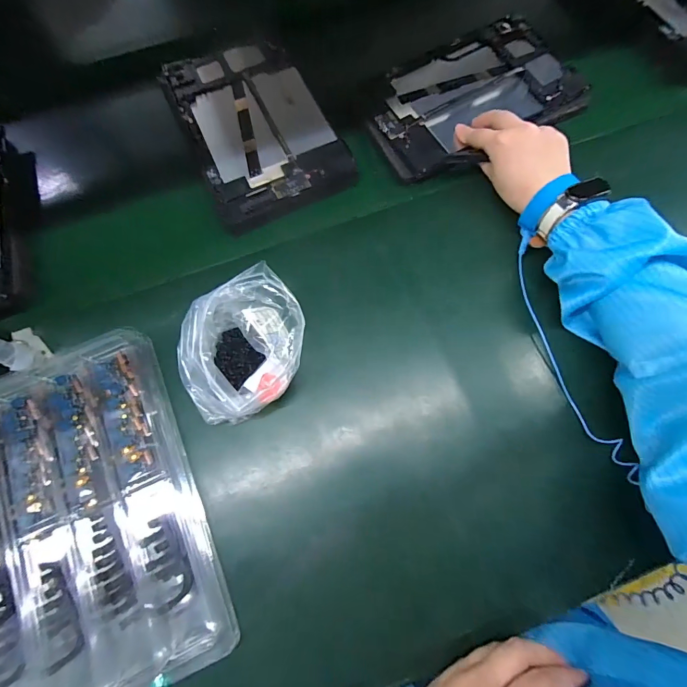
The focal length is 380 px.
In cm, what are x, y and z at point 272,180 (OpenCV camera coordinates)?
(-7.5, -17.2, 39.7)

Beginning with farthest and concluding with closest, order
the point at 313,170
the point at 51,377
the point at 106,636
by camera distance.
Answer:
1. the point at 313,170
2. the point at 51,377
3. the point at 106,636

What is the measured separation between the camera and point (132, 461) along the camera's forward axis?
1.035 feet

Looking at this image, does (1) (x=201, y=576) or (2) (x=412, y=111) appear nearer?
(1) (x=201, y=576)

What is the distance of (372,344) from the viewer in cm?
36.0

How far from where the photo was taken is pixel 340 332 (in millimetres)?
362

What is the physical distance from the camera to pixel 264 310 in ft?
1.14

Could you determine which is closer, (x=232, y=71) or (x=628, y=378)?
(x=628, y=378)

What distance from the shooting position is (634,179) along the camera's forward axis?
555 millimetres

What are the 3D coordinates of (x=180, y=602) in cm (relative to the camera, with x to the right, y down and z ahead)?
(-12.5, 20.0, 28.9)

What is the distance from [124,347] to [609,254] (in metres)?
0.42

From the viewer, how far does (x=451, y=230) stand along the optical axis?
0.38 metres

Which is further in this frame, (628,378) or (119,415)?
(119,415)

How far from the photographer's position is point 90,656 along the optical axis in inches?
10.99

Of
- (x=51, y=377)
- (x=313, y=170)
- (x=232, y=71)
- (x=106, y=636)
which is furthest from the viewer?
(x=232, y=71)

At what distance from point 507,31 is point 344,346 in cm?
44.8

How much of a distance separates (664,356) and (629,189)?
1.391 feet

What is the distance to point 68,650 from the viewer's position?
0.928ft

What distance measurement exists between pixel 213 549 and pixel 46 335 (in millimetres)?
261

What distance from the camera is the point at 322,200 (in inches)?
15.72

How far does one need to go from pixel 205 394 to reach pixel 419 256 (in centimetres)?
23.7

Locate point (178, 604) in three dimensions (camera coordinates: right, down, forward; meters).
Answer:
(-0.127, 0.201, 0.289)

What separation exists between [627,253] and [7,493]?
52.9 cm
